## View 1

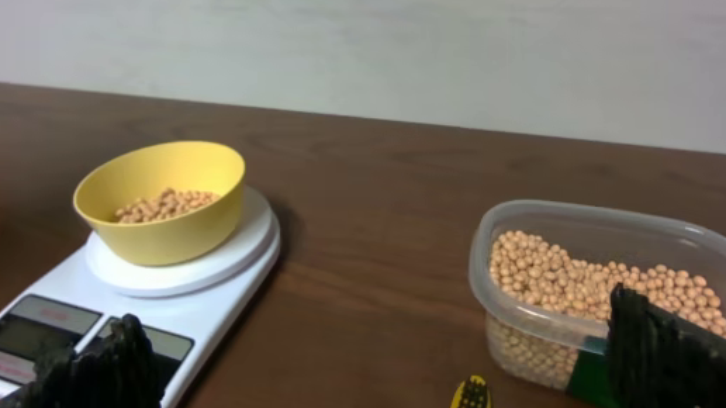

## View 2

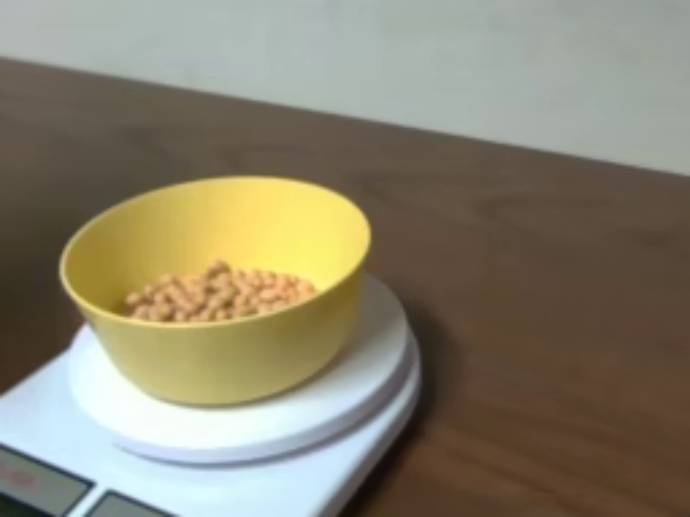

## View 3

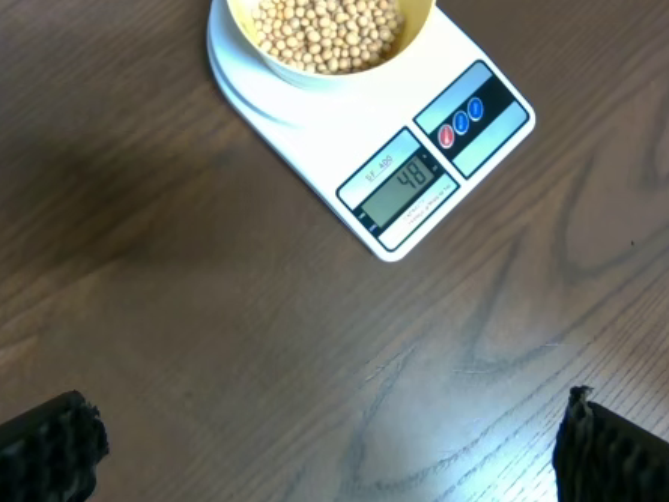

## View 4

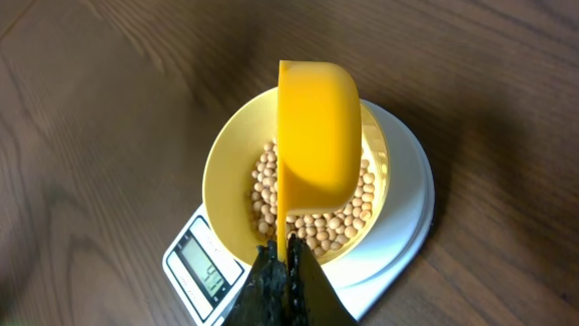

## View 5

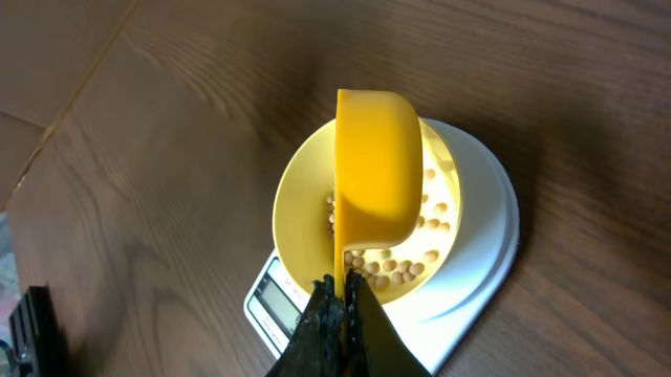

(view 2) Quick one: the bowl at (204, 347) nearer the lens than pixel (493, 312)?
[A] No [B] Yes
[B] Yes
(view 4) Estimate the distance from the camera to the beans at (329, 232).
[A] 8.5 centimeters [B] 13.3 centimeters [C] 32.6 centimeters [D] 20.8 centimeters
[D] 20.8 centimeters
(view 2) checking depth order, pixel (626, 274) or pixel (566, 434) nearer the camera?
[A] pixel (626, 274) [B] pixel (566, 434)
[B] pixel (566, 434)
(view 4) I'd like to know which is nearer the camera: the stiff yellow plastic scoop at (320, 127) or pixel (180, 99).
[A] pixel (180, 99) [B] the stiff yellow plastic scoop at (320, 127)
[B] the stiff yellow plastic scoop at (320, 127)
